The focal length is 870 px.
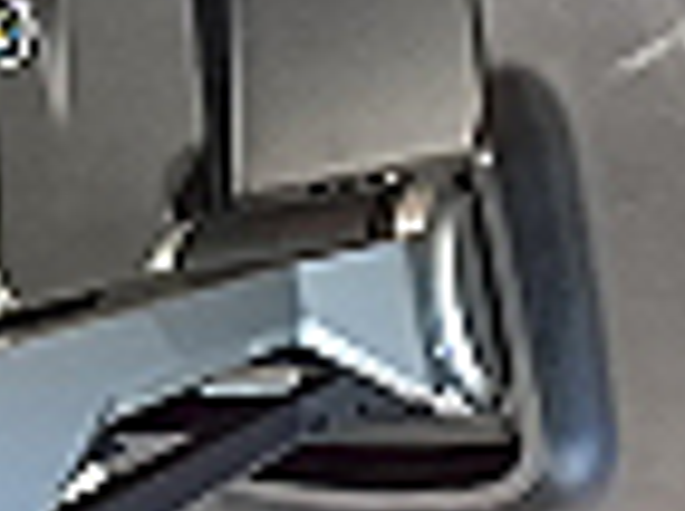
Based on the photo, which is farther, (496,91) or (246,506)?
(246,506)

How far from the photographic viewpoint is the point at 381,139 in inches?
21.57

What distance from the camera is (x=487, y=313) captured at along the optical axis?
433 mm

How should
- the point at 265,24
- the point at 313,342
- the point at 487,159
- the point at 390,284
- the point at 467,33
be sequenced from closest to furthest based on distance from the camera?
1. the point at 313,342
2. the point at 390,284
3. the point at 487,159
4. the point at 467,33
5. the point at 265,24

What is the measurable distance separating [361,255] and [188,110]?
25.6cm

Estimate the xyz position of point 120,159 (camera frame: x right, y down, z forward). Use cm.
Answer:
(-16.0, -7.0, 61.3)

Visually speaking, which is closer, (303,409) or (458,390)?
(303,409)

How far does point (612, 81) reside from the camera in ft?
1.47

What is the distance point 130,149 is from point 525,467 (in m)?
0.34

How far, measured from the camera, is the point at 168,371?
263 millimetres

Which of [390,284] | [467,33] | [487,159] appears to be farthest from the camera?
[467,33]

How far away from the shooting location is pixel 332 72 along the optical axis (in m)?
0.57

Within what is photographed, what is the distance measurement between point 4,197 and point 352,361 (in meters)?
0.41

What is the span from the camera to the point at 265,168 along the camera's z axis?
0.59 meters

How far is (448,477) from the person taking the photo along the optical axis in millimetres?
469

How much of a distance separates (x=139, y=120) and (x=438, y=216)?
28.2cm

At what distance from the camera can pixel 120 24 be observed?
0.61m

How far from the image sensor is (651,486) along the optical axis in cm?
43.4

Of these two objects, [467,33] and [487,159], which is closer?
[487,159]

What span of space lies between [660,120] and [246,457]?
25.8cm

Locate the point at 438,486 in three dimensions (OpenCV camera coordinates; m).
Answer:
(0.048, 0.119, 0.463)

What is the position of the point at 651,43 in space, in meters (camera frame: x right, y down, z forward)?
(0.148, -0.103, 0.441)

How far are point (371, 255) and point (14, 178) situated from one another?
400 mm
